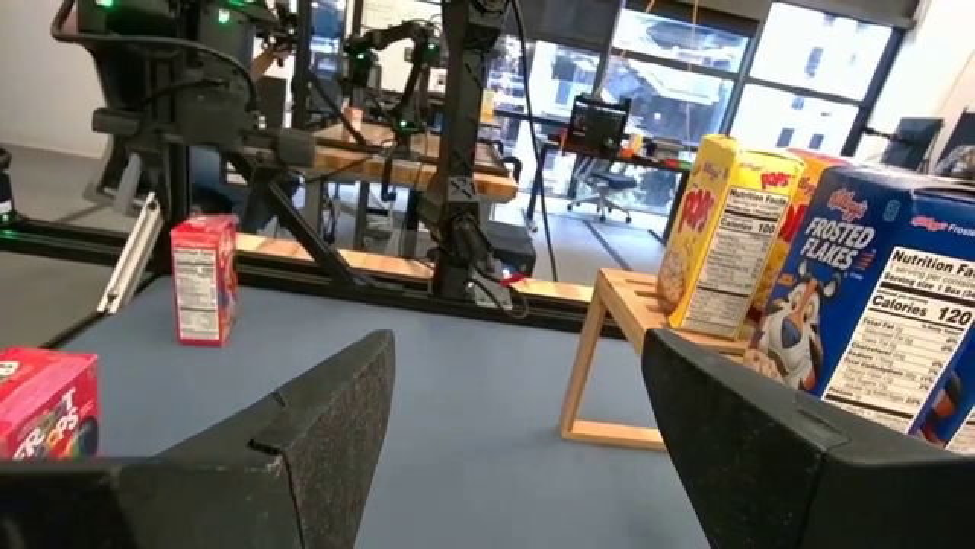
Let's figure out how wide the red box @ (204, 235) is. Roughly is fine. Answer in a sentence.
The physical width of the red box @ (204, 235) comes out to 59 millimeters.
how big is the red box @ (204, 235) lengthwise
Roughly is fine. Answer in a sentence.
In real life, the red box @ (204, 235) is about 128 millimeters long.
Between the blue box @ (861, 334) and the red box @ (204, 235), which is further from where the shot was taken? Answer in a sentence.
For the red box @ (204, 235) versus the blue box @ (861, 334), the deeper object is the red box.
